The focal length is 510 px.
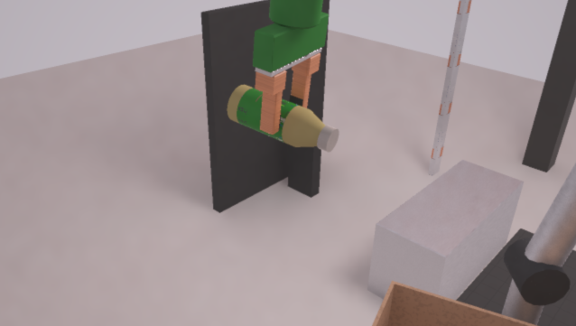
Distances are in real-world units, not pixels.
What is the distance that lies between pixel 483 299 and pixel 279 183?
2081 mm

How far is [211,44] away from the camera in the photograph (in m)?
2.251

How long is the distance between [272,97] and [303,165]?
2.182 meters

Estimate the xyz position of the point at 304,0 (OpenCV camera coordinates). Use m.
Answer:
(0.017, -0.168, 0.536)

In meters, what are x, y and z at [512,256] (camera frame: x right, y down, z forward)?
(0.333, 0.139, 0.754)

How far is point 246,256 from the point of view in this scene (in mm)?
2364

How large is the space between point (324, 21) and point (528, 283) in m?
0.457

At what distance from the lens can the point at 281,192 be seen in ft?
9.386

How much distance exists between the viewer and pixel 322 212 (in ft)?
8.843

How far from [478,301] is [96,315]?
161.1 cm

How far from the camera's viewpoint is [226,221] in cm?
260.7

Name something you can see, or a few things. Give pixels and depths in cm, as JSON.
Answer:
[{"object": "bottle", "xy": [291, 123], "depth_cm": 61.3}]

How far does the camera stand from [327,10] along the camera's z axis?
2758 millimetres

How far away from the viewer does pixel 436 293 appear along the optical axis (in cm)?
192.1

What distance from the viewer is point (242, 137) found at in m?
2.600
